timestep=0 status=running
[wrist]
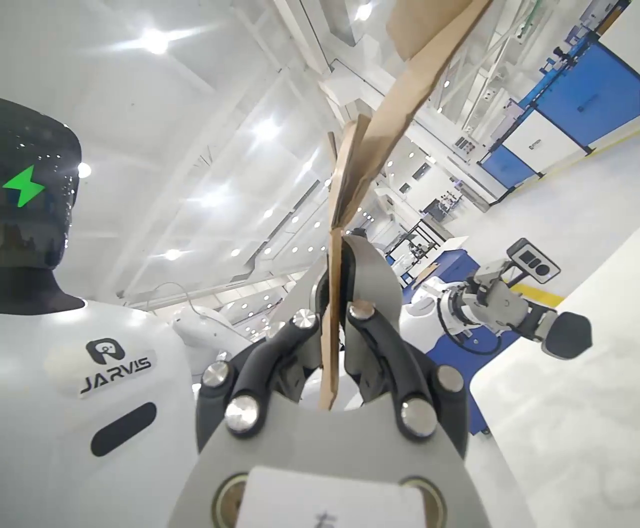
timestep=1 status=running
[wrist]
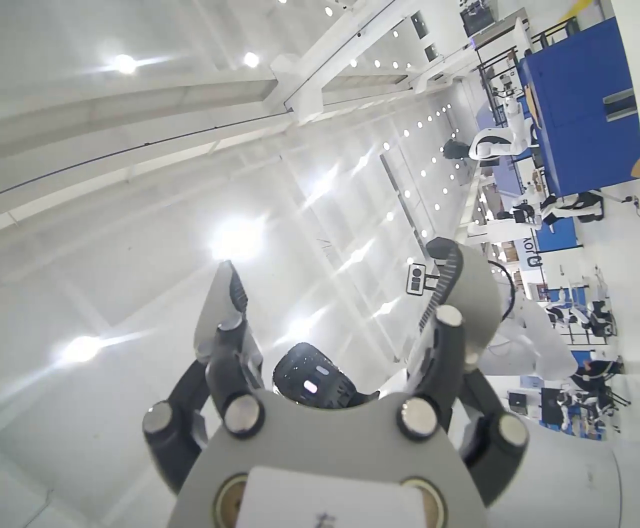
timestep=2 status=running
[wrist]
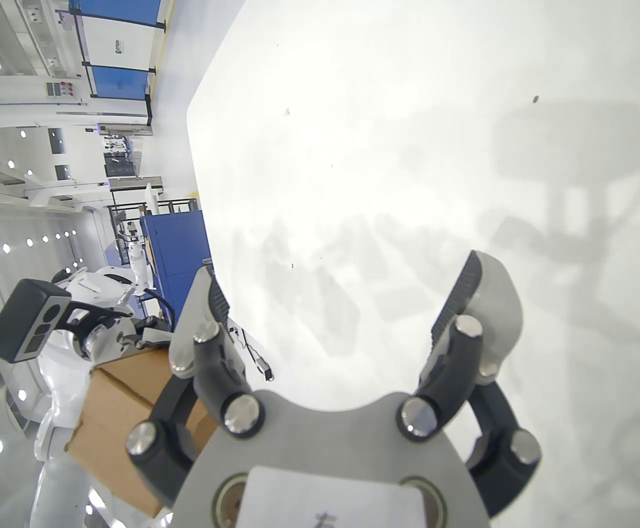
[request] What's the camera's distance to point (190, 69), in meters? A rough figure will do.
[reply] I'd estimate 2.6 m.
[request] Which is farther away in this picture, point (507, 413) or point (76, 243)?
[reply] The farther one is point (76, 243).
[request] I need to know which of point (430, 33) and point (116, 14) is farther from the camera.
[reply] My answer is point (116, 14).
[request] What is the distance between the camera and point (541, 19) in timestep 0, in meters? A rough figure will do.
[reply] Its depth is about 3.4 m.
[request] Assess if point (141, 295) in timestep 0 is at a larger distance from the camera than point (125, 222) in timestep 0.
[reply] yes
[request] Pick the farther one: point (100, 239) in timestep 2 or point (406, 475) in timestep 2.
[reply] Point (100, 239) in timestep 2.
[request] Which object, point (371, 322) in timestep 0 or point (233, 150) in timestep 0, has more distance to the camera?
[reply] My answer is point (233, 150) in timestep 0.
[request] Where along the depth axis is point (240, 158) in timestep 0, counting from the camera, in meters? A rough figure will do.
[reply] It's 4.1 m away.
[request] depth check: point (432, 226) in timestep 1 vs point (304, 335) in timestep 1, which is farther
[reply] Point (432, 226) in timestep 1 is the farther one.
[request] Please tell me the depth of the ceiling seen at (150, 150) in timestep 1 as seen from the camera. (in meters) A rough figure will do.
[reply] Close to 3.3 m.
